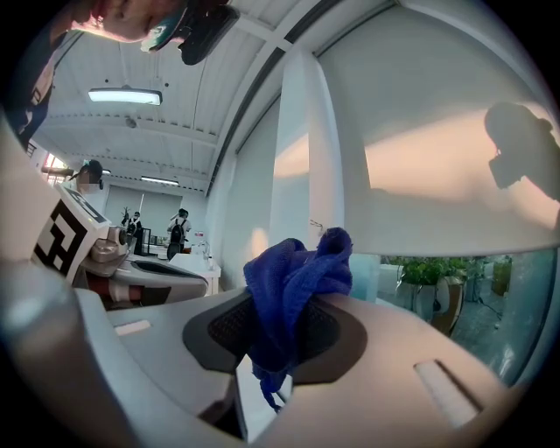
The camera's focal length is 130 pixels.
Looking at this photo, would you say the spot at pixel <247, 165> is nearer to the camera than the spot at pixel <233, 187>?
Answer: Yes
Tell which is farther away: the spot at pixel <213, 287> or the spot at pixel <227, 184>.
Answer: The spot at pixel <227, 184>
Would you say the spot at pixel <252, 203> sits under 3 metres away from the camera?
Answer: Yes
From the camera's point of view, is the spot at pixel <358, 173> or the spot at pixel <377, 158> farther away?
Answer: The spot at pixel <358, 173>
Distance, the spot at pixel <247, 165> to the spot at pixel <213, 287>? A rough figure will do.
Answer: Approx. 1.32 metres
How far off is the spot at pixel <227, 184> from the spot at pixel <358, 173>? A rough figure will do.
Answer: Approx. 1.93 metres
